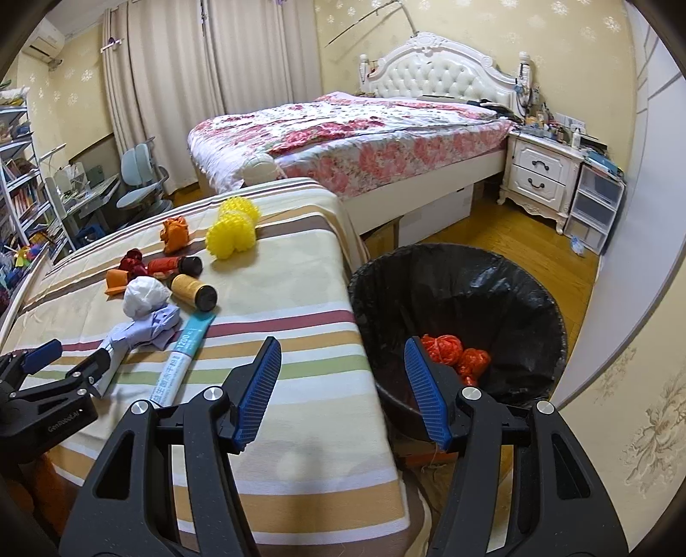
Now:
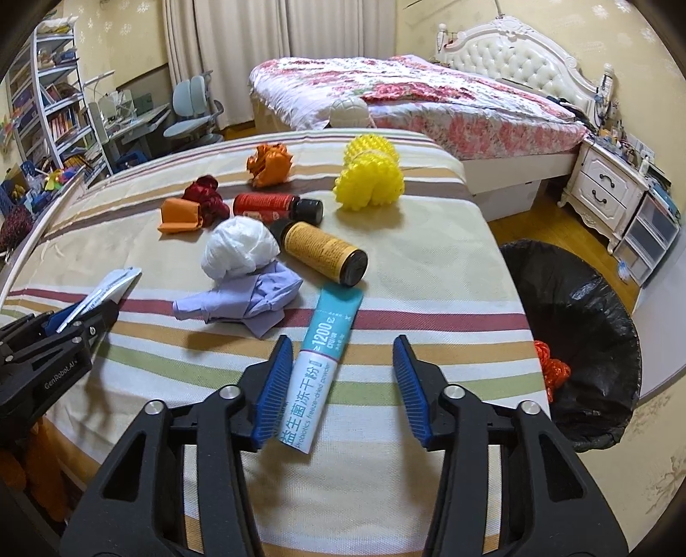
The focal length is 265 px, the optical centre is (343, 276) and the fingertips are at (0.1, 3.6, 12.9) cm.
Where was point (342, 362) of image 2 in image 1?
[196, 359]
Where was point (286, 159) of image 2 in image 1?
[181, 229]
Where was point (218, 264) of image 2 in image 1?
[129, 307]
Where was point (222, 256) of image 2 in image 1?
[130, 302]
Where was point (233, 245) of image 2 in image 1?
[134, 293]
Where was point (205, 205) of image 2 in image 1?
[131, 272]
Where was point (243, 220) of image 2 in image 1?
[143, 278]
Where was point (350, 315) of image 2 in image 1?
[203, 329]
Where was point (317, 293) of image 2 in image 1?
[188, 318]
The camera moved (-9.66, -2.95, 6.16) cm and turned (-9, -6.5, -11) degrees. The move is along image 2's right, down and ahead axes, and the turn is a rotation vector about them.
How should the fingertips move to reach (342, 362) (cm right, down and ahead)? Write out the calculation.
Same point in image 1: (196, 359)
Lens distortion: too large to triangulate
Estimated depth ≈ 12.7 cm
Right of the camera ≈ 0.0 cm
Down from the camera ≈ 4.3 cm
From the fingertips = (right, down, depth) - fingertips = (0.0, 4.3, 12.7) - (0.1, 3.6, 12.9) = (-0.1, 0.7, -0.2) cm
Would the fingertips close on that exact spot? yes
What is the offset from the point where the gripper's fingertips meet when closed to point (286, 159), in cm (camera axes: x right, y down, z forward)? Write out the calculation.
Same point in image 1: (181, 229)
Lens distortion: too large to triangulate
Estimated depth ≈ 22.3 cm
Right of the camera ≈ -5.3 cm
Down from the camera ≈ -10.8 cm
From the fingertips = (right, down, depth) - fingertips = (-5.3, -10.8, 22.3) - (0.1, 3.6, 12.9) = (-5.4, -14.4, 9.4) cm
Would the fingertips close on that exact spot? no
